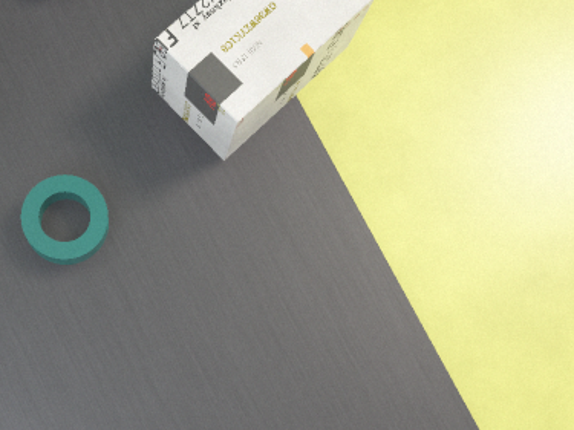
Query: the surface at (x=107, y=218) further from lens than the surface at (x=381, y=0)
Yes or no?
Result: no
Query: How far away from the viewer does the surface at (x=55, y=176) sit in metres? Answer in a sentence.
Result: From the lens, the surface at (x=55, y=176) is about 0.580 m away.
Query: need distance the surface at (x=107, y=218) to the surface at (x=381, y=0)
Answer in metres. Answer in a sentence.
Result: distance from the surface at (x=107, y=218) to the surface at (x=381, y=0) is roughly 0.245 m
